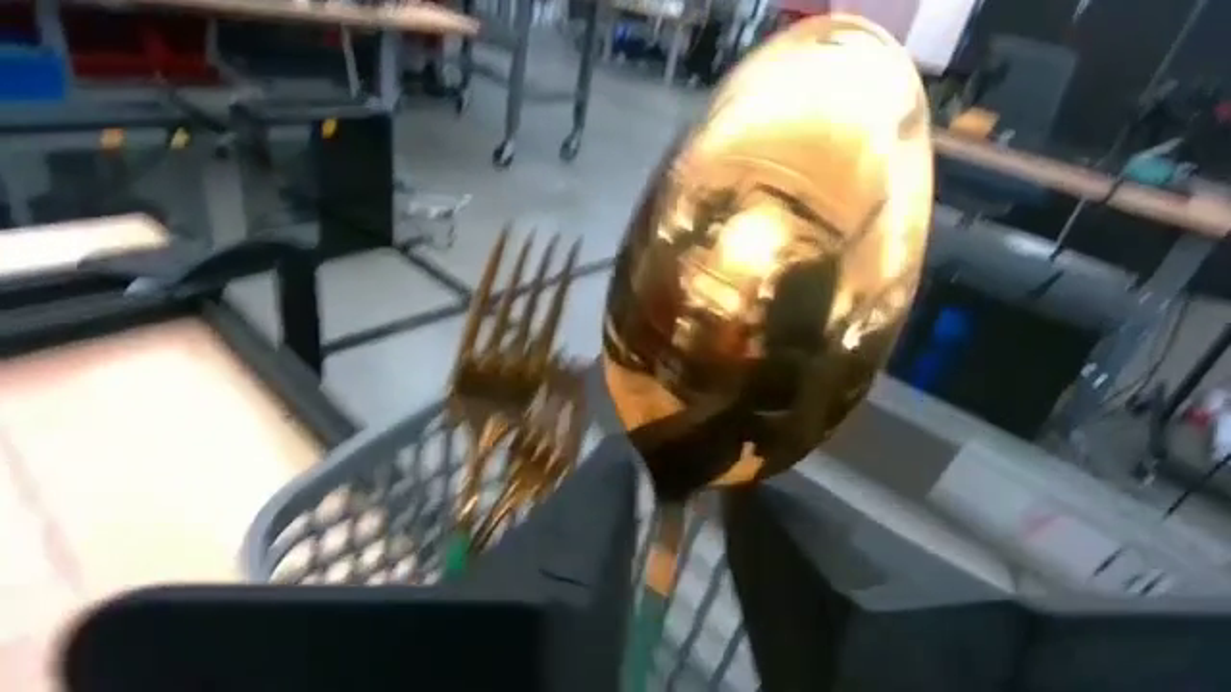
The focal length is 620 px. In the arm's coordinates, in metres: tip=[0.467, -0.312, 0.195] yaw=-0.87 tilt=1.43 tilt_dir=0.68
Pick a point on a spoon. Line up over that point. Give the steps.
Spoon: pixel (774, 250)
Going straight down, the gripper lands at: (680, 456)
Gap right in the picture ≈ 0.000 m
Gap up in the picture ≈ -0.020 m (as if seen from straight overhead; perspective puts the point's pixel above the landing spot)
Picture right, in the arm's axes = (cos(yaw), sin(yaw)) = (cos(-0.87), sin(-0.87)) = (0.645, -0.764)
Picture up, in the arm's axes = (-sin(yaw), cos(yaw)) = (0.764, 0.645)
Move = gap right · picture right + gap up · picture up = 0.000 · (0.645, -0.764) + (-0.020) · (0.764, 0.645) = (-0.015, -0.013) m
Target = tip + move = (0.467, -0.312) + (-0.015, -0.013) = (0.452, -0.325) m
Length of the move = √((-0.015)² + (-0.013)²) = 0.01985 m
Already lined up (within 0.02 m)? 0.01985 < 0.02, so yes
